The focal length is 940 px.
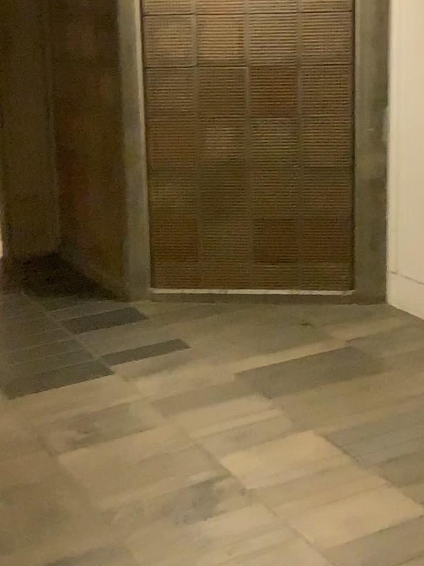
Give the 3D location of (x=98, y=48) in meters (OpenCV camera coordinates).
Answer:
(-0.57, -1.16, 4.56)

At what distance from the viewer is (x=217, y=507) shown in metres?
2.92

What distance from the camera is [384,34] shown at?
430cm

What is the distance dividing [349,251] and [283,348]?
792mm

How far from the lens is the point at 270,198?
15.2ft

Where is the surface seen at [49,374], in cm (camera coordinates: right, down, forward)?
(-67, 37, 394)

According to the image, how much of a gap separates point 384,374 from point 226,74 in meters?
1.64

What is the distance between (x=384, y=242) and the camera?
4.58 metres

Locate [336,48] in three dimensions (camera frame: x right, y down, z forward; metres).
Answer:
(0.60, -1.12, 4.39)

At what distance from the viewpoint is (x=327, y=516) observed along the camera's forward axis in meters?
2.85

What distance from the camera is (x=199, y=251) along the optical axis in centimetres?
477

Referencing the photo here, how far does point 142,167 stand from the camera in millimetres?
4622

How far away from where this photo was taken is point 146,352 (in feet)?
13.6

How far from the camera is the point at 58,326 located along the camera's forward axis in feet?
14.8
